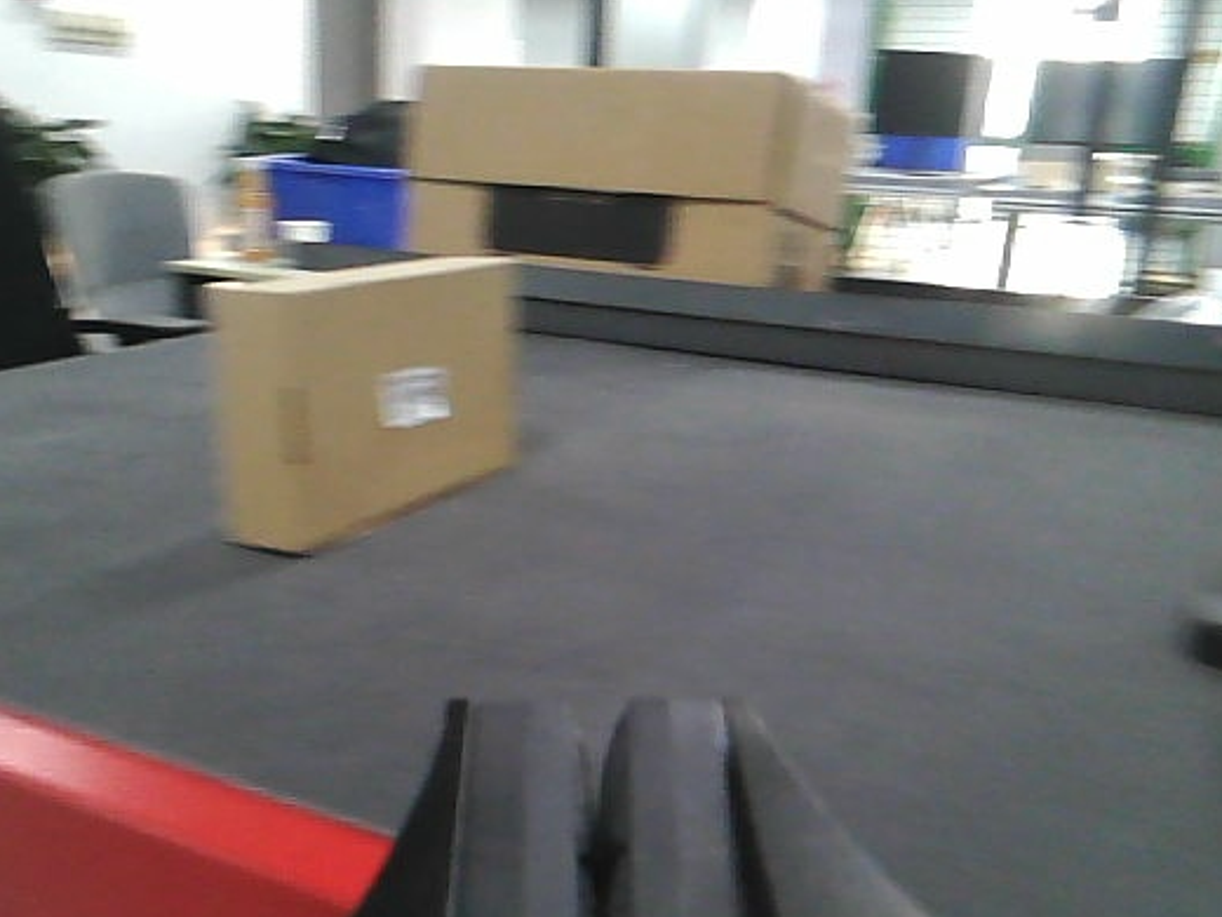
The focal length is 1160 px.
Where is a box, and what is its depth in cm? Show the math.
Position in the image: (365, 379)
Opposite edges: (358, 268), (380, 523)
Apparent size = √((380 - 358)² + (523 - 268)²) = 256 px
Physical size ≈ 14.8 cm
Depth = focal length · physical size / apparent size = 1160 · 14.8 / 256 = 67.1 cm
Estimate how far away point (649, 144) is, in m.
1.279
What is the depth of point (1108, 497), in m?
0.753
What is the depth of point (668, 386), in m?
1.015
